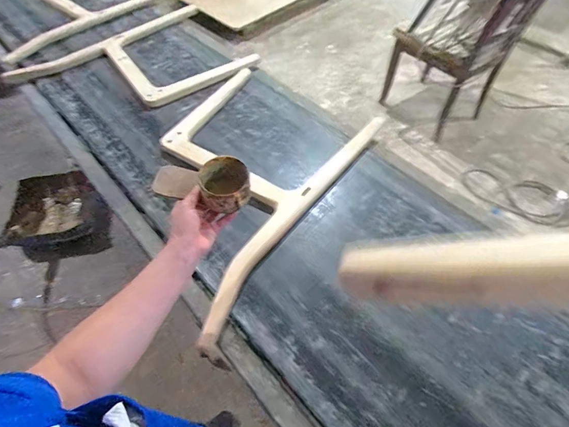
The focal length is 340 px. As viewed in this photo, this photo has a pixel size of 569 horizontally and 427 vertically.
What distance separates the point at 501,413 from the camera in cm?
60.8

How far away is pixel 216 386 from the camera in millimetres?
1249

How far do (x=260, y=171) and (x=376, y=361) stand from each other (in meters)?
0.54

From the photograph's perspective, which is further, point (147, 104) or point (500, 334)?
point (147, 104)

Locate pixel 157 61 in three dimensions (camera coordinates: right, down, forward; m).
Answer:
(-0.473, -0.569, 1.241)

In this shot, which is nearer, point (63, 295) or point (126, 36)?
point (126, 36)

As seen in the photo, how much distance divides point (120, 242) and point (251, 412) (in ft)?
3.20

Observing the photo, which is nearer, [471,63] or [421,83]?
[471,63]

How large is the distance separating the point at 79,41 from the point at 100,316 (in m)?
1.43

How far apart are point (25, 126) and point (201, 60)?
994 mm

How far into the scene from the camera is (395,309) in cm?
70.5

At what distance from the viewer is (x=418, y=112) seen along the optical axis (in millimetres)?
2288

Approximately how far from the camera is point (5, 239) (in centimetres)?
139.9

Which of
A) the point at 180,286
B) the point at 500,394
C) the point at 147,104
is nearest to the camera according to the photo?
the point at 180,286

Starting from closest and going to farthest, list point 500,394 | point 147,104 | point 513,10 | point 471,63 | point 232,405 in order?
point 500,394 → point 147,104 → point 232,405 → point 513,10 → point 471,63

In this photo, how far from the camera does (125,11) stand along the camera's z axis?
1331 millimetres

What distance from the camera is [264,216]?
839 mm

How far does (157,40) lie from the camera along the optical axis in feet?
4.17

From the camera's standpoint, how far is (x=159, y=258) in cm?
47.5

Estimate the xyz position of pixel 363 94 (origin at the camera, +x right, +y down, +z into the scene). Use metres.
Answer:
(0.553, -0.835, 2.358)

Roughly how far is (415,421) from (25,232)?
5.290 feet

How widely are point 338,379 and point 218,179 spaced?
1.422 ft

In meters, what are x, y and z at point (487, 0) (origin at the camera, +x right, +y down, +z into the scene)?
(0.895, -0.937, 1.496)
